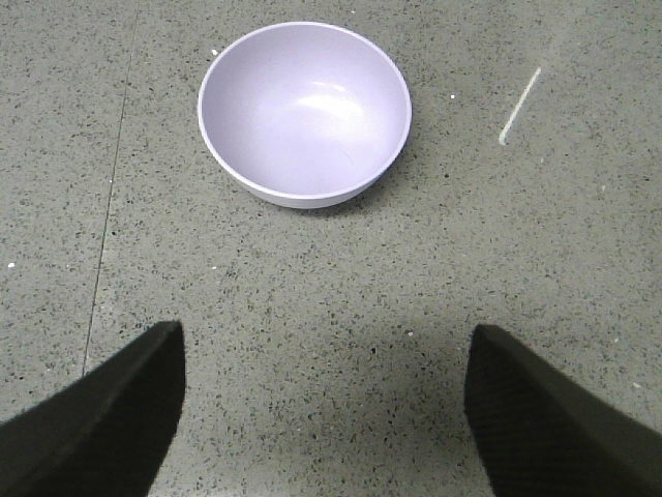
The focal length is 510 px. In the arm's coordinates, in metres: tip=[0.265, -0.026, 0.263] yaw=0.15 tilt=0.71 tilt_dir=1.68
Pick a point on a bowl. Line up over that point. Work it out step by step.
Bowl: pixel (304, 106)
Where the gripper would land: (312, 393)
Error right in the image ≈ -0.010 m
Error up in the image ≈ 0.199 m
Image right, in the arm's axes = (cos(yaw), sin(yaw)) = (cos(0.15), sin(0.15)) = (0.989, 0.149)
Image up, in the arm's axes = (-sin(yaw), cos(yaw)) = (-0.149, 0.989)
Move = error right × image right + error up × image up = -0.010 × (0.989, 0.149) + 0.199 × (-0.149, 0.989) = (-0.040, 0.195) m
Target = tip + move = (0.265, -0.026) + (-0.040, 0.195) = (0.225, 0.169) m
Length of the move = √((-0.040)² + 0.195²) = 0.199 m
Lined up to begin with (within 0.02 m)? 0.199 ≥ 0.02, so no
